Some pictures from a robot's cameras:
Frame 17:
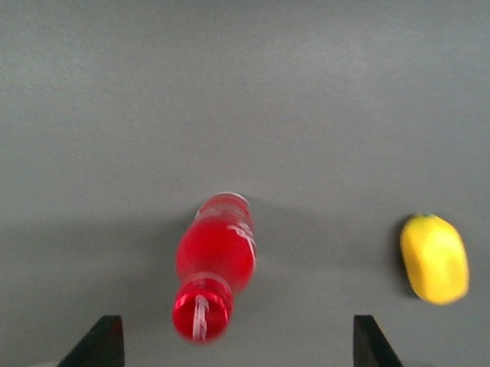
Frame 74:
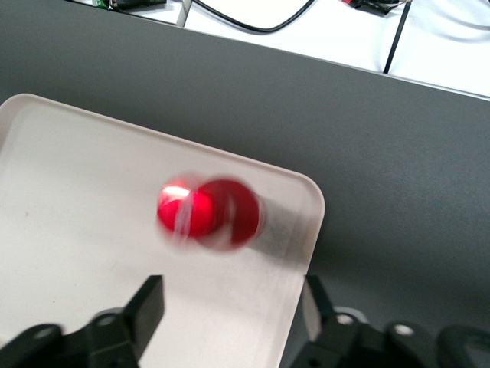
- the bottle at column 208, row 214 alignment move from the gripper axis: Left 1 centimeter, up 4 centimeters.
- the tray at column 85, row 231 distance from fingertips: 24 centimeters.
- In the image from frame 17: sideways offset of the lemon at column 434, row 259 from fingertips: Right 16 centimeters.
